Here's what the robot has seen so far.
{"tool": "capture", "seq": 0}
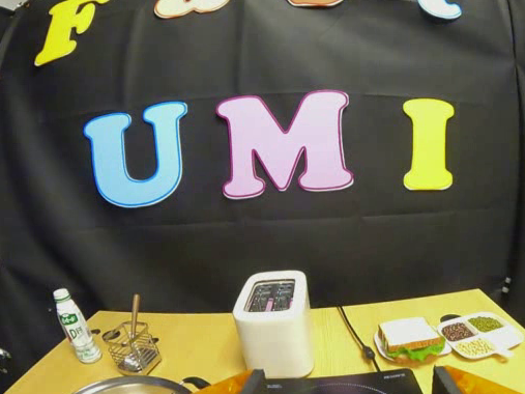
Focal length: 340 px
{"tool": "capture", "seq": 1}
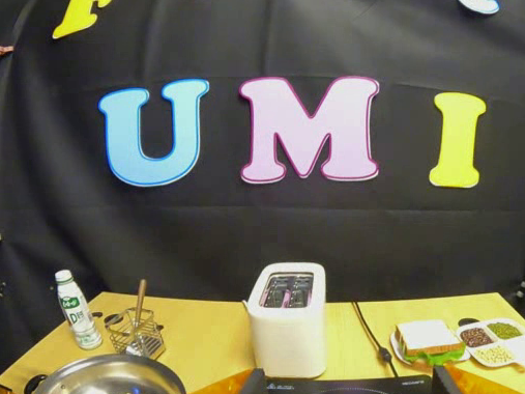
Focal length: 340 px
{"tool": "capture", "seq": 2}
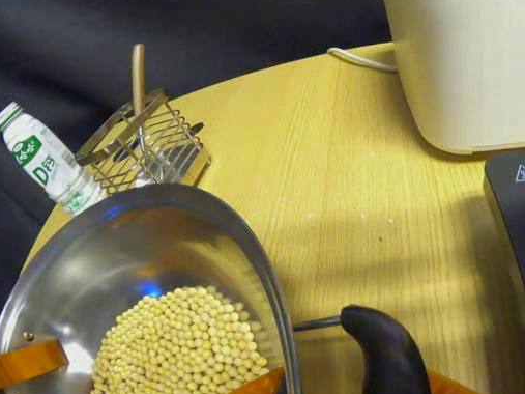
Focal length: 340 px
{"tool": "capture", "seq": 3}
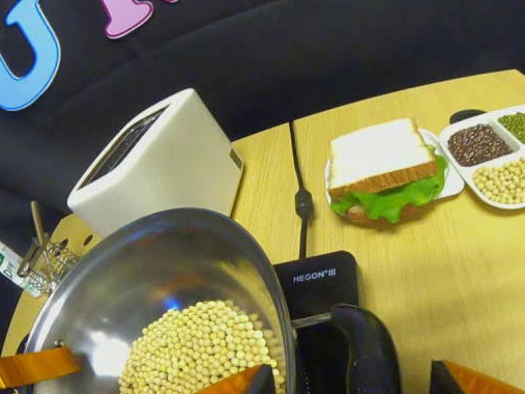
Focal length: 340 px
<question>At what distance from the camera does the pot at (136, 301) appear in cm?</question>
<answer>27.5</answer>
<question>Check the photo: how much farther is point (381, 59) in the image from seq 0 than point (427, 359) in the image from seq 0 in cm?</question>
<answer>39.8</answer>
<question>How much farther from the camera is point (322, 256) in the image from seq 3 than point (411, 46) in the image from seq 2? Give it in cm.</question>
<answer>6.3</answer>
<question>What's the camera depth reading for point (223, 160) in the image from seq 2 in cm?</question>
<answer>34.9</answer>
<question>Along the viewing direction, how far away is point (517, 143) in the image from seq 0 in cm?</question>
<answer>88.3</answer>
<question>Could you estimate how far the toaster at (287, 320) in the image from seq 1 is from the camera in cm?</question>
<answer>49.2</answer>
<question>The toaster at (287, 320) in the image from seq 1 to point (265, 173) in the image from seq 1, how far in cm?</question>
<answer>50.6</answer>
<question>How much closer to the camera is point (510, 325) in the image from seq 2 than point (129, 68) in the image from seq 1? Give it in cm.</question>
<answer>74.9</answer>
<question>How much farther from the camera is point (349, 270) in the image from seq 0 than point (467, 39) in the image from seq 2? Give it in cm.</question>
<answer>82.4</answer>
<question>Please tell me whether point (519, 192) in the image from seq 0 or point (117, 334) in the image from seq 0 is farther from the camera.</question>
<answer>point (519, 192) in the image from seq 0</answer>
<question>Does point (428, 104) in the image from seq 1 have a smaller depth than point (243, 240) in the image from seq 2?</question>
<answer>Nope.</answer>
